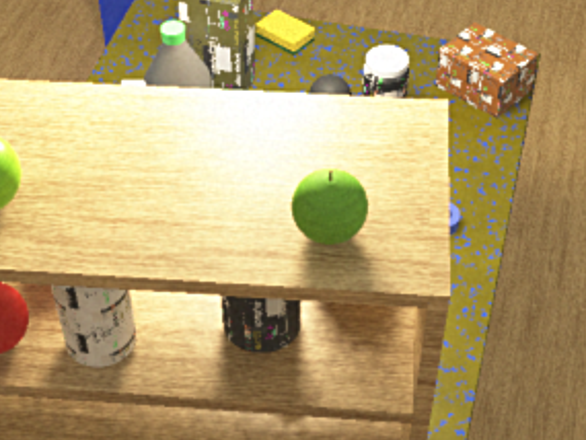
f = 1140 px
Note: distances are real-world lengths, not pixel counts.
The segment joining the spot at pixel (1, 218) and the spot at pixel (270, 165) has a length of 236 mm.
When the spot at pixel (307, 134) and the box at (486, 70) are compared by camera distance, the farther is the box at (486, 70).
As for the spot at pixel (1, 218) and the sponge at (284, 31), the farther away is the sponge at (284, 31).
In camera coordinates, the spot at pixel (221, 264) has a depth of 922 mm.
